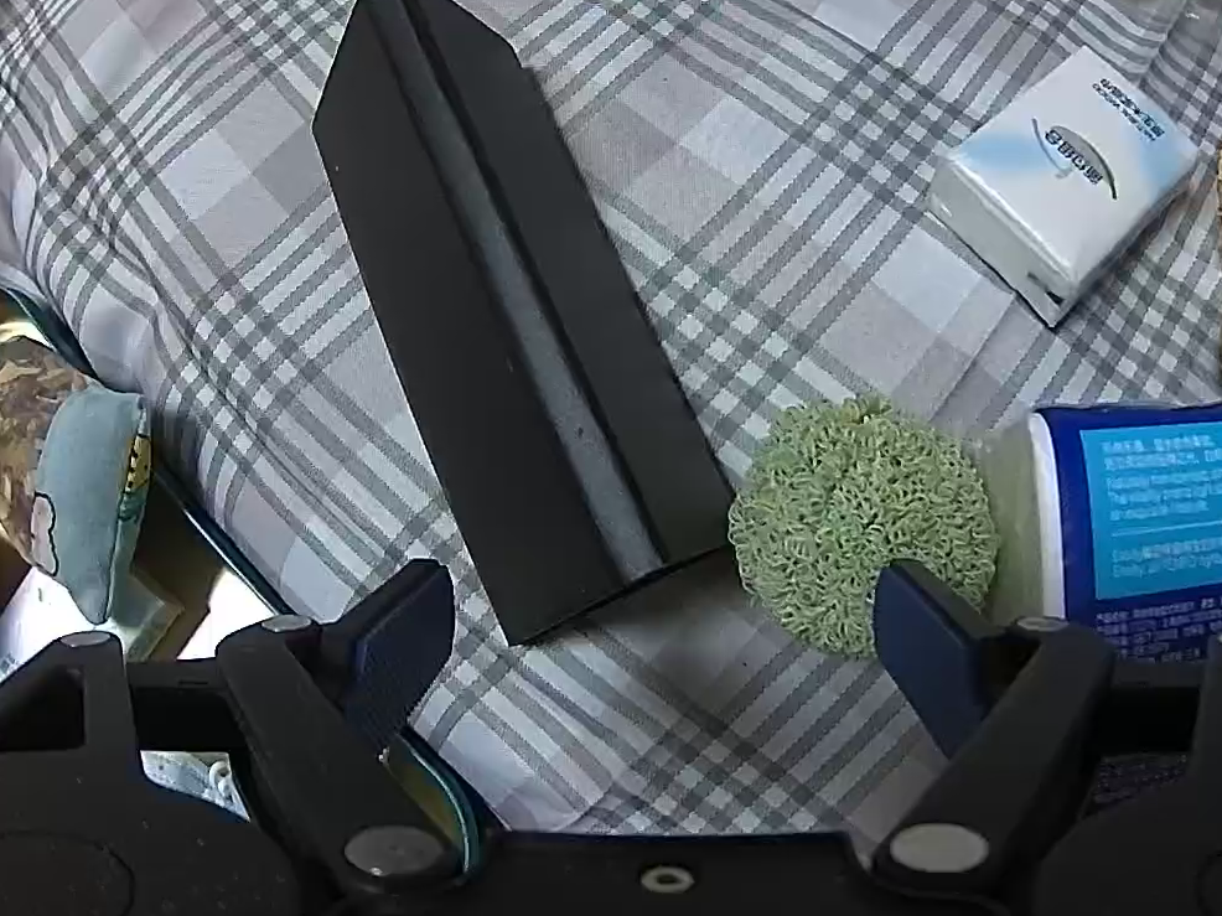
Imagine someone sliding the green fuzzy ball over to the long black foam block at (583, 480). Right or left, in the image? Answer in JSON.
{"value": "left"}

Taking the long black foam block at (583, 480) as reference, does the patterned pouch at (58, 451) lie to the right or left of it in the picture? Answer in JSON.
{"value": "left"}

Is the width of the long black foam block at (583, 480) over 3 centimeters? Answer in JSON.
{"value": true}

